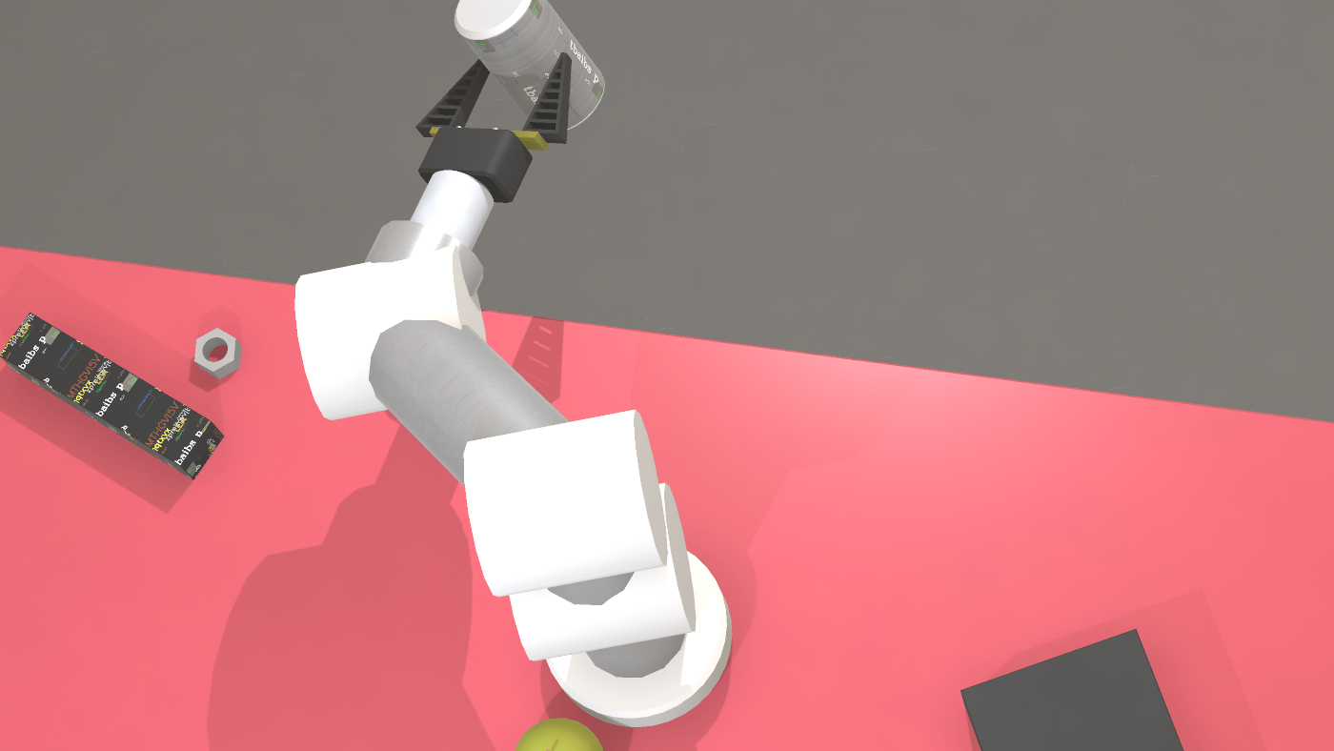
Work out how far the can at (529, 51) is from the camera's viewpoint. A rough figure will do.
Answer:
About 2.2 m.
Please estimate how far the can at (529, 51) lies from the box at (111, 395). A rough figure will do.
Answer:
About 0.4 m.
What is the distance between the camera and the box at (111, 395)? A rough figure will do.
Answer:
About 2.4 m.
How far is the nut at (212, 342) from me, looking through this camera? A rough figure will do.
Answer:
About 2.4 m.
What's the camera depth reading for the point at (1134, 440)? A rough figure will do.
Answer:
About 2.3 m.
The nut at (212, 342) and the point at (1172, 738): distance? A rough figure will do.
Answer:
About 0.8 m.
